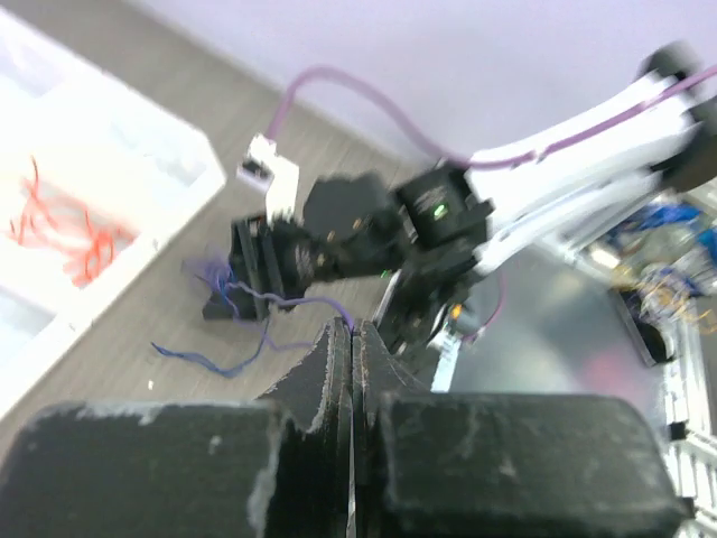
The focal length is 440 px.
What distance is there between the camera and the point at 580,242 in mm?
810

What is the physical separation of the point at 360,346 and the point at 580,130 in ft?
1.134

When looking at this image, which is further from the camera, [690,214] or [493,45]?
[690,214]

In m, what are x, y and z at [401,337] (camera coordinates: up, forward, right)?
(-0.087, 0.574, 0.055)

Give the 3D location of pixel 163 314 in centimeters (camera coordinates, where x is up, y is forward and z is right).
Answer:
(-4.8, 48.8, -21.9)

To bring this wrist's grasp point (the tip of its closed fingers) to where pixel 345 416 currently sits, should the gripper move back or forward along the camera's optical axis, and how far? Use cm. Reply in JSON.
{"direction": "back", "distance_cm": 7.1}

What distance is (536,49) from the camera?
61.8 cm

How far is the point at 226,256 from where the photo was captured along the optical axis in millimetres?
553

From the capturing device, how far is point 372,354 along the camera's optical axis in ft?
0.339

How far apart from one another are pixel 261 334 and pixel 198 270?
10.9cm

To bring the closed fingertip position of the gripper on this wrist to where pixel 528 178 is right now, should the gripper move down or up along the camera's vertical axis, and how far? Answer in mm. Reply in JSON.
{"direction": "up", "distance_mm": 97}

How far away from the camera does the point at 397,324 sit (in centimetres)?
58.0

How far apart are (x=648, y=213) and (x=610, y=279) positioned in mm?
133

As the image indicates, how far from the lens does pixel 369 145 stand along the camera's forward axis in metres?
0.759

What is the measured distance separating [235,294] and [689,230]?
0.753m

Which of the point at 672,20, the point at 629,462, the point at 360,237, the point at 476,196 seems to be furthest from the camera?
the point at 672,20

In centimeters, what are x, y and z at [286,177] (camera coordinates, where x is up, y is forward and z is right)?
(9.0, 42.0, -7.0)

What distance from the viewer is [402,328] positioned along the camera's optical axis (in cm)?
57.9

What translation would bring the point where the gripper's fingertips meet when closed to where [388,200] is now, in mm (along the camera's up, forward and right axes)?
(72, 184, 25)

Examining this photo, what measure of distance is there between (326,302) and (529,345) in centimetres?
32.4

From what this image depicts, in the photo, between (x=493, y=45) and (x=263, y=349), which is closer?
(x=263, y=349)

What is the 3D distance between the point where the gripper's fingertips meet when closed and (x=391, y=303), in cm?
45.1

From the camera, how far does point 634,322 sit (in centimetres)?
76.2

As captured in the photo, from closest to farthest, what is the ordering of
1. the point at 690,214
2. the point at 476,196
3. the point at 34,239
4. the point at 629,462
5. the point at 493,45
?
the point at 629,462 < the point at 476,196 < the point at 34,239 < the point at 493,45 < the point at 690,214

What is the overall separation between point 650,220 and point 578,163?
0.516 meters

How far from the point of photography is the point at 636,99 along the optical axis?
1.179ft
